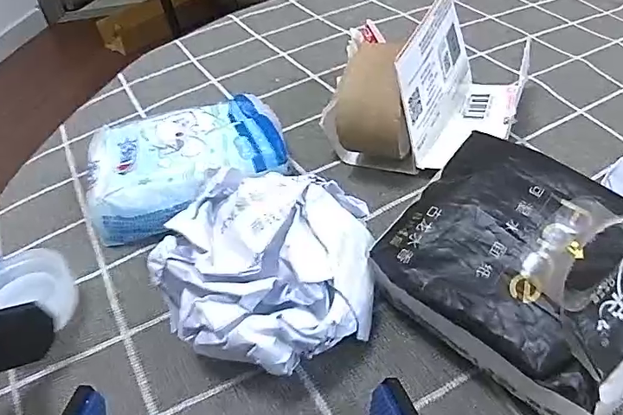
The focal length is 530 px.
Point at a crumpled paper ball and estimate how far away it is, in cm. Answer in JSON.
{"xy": [269, 278], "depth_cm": 12.3}
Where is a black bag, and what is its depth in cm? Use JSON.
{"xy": [533, 265], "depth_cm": 11.2}
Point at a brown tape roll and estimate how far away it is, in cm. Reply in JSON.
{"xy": [373, 110], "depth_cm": 16.5}
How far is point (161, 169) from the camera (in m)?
0.179
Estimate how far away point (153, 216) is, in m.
0.178
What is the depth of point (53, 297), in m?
0.164
